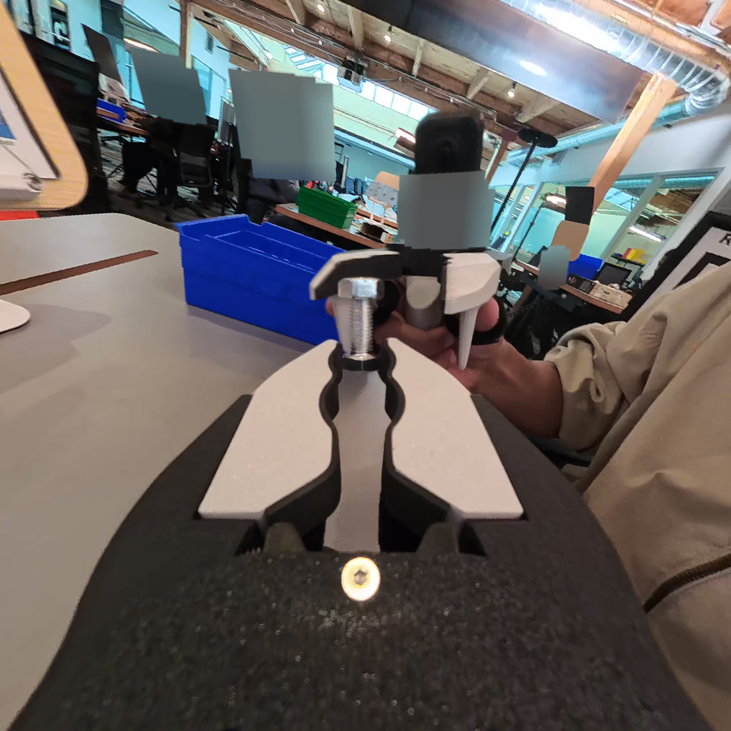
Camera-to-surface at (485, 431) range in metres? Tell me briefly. Roughly 0.08 meters from the viewpoint.
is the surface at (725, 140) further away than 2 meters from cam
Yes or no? Yes
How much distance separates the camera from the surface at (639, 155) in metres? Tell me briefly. Close to 3.99 meters.
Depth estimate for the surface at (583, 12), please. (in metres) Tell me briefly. Its depth is about 2.56 meters.
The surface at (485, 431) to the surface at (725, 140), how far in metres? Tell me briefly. Around 5.16 meters.
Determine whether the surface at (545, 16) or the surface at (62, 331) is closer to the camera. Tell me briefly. the surface at (62, 331)
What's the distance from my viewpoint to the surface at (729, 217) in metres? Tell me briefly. About 0.64 meters.
